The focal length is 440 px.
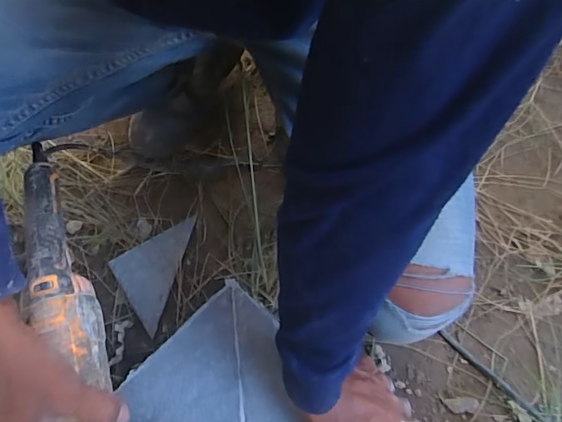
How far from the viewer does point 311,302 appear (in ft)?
0.986

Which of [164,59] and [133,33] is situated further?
[164,59]

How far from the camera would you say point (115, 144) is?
0.708 metres

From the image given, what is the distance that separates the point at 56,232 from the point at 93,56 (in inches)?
6.91

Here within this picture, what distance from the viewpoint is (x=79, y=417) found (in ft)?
1.097

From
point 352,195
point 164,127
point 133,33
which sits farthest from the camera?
point 164,127

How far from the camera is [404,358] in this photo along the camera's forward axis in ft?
1.849

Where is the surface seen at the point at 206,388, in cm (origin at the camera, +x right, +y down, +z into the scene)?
(-7.5, 18.0, 44.1)

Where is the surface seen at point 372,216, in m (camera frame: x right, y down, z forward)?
(0.048, 0.003, 0.228)

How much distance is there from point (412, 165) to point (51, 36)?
36.7cm

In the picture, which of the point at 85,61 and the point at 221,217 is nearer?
the point at 85,61

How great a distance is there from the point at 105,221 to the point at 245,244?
0.680ft

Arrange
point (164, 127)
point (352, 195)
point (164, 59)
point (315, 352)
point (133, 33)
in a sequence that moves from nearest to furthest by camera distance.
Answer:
point (352, 195) < point (315, 352) < point (133, 33) < point (164, 59) < point (164, 127)

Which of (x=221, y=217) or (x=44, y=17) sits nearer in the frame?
(x=44, y=17)

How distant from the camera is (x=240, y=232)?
63.6 cm

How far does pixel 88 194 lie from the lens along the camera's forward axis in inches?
25.81

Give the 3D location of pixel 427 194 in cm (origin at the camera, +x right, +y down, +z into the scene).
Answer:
(7.5, -0.9, 22.4)

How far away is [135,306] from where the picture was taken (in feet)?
1.871

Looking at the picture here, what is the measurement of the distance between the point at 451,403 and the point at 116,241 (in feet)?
1.609

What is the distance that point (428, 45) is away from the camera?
0.159m

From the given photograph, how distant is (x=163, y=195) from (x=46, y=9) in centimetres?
29.2

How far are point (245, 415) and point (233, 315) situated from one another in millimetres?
100

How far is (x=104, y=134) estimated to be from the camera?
2.318ft
